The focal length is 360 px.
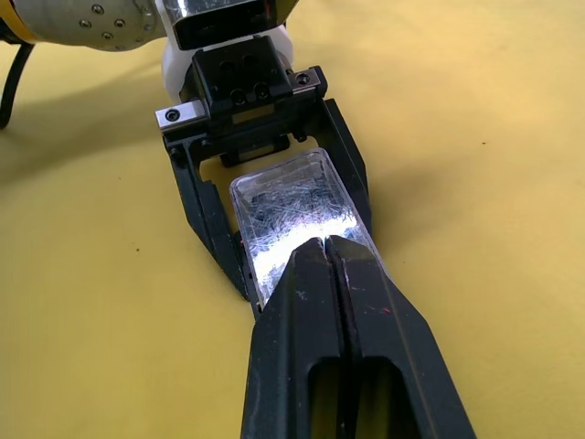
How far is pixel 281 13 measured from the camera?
0.455 ft

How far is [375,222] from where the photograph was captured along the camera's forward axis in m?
0.138

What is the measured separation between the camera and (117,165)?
0.568 feet

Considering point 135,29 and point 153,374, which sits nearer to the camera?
point 153,374

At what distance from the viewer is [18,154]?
186 millimetres

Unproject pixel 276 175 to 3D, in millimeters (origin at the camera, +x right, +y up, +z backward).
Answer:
(-7, 18, -152)

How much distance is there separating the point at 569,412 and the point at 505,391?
0.016m

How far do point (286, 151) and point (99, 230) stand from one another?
8.9 cm

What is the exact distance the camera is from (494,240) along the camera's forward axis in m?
0.133

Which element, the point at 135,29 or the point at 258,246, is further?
the point at 135,29

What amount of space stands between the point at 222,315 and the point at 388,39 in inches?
7.32

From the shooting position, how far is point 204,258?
5.34 inches

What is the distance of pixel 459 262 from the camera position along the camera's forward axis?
12.8 centimetres

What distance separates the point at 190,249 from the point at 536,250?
128mm

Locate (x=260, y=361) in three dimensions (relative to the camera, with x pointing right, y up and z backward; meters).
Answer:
(-0.005, -0.024, -0.060)

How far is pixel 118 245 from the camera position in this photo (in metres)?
0.145

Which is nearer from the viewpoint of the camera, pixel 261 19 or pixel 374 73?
pixel 261 19

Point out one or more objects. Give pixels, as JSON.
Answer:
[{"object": "clear cover", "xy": [302, 215]}]
